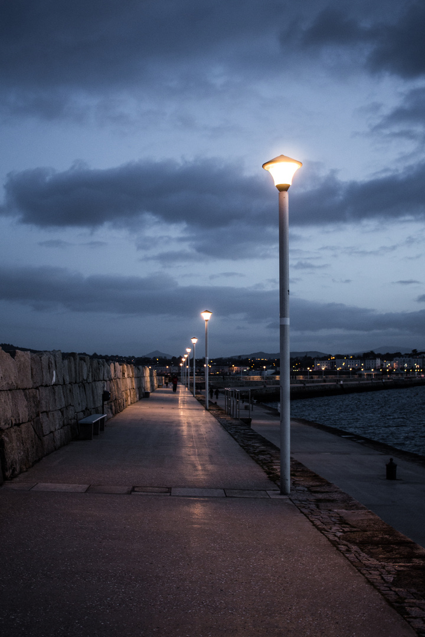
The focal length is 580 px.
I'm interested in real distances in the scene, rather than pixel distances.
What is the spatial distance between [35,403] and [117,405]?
11160 mm

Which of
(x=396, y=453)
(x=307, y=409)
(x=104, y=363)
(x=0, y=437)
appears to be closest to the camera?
(x=0, y=437)

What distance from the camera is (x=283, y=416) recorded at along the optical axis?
7.79 metres

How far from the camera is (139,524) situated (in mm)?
5848

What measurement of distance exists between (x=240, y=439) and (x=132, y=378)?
1436cm

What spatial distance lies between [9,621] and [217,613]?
1266 mm

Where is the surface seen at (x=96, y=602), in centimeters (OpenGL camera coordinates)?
(-76, -185, -379)

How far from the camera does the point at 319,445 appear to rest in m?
16.8

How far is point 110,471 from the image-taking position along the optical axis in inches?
353

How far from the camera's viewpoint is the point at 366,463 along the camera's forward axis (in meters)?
12.7

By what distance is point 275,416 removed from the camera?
1144 inches

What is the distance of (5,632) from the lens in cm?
332

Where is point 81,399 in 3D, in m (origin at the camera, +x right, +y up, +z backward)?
(-3.12, -1.94, -13.90)

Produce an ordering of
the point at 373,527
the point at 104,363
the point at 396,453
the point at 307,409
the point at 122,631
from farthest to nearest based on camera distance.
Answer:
the point at 307,409, the point at 104,363, the point at 396,453, the point at 373,527, the point at 122,631

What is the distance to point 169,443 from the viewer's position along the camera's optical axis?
12961mm

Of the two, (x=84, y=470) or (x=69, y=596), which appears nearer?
(x=69, y=596)

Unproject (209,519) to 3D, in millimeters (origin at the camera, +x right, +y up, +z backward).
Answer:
(-35, -2145, -6211)

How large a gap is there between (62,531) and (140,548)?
0.86 metres

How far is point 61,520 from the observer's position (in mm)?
5785

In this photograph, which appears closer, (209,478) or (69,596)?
(69,596)

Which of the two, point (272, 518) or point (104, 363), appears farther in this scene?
point (104, 363)

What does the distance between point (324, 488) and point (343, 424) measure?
38.9 metres

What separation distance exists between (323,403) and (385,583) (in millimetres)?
74757
